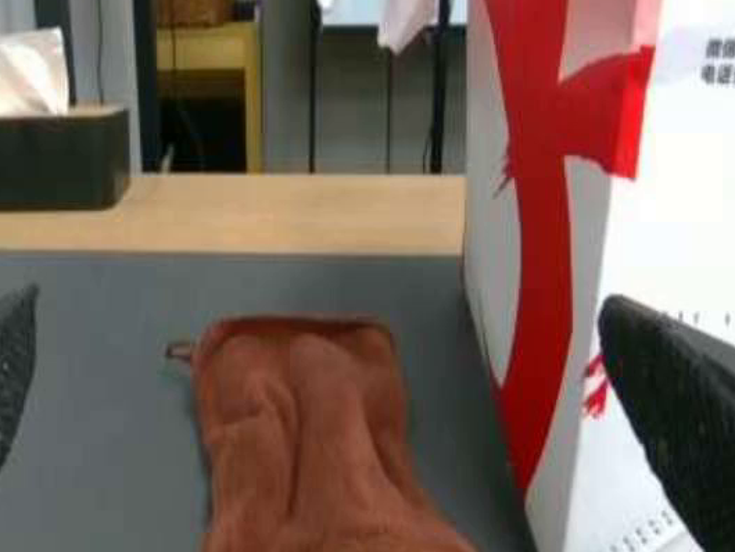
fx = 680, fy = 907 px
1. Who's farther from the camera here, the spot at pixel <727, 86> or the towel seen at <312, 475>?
the towel seen at <312, 475>
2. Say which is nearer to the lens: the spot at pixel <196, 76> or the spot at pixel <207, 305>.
the spot at pixel <207, 305>
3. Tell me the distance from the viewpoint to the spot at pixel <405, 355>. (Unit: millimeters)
449mm
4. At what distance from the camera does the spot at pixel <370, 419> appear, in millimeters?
328mm
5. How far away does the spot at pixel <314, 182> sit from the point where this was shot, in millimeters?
843mm
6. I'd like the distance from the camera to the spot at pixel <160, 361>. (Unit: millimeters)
419mm
